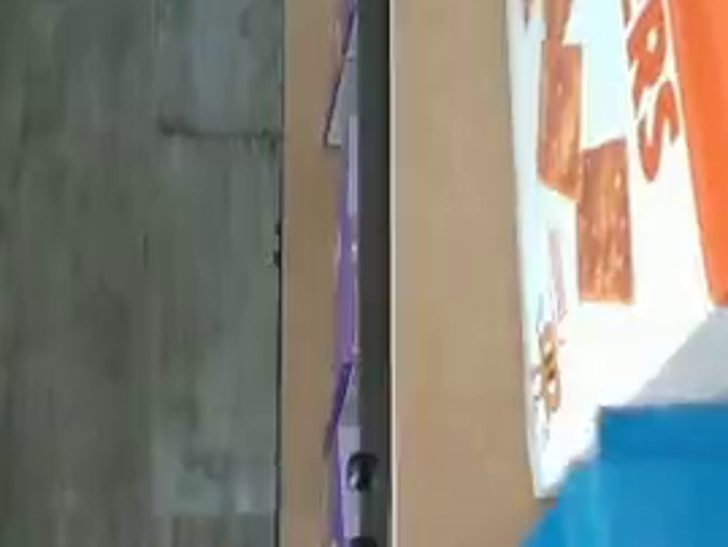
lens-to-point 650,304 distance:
9.6 inches
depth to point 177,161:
44.6 inches
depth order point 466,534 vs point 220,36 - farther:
point 220,36
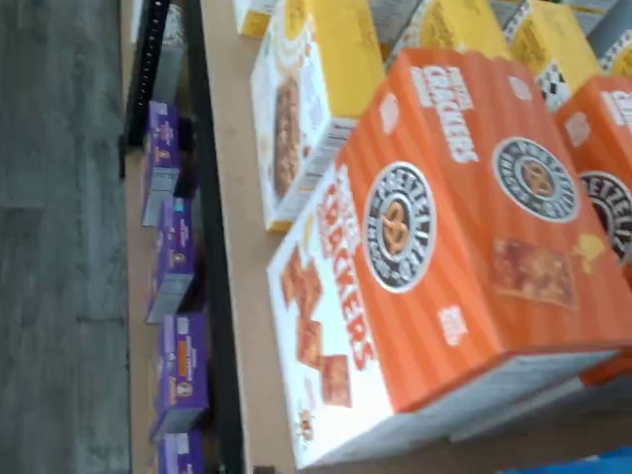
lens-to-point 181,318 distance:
33.9 inches
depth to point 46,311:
42.2 inches
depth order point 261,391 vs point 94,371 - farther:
point 94,371
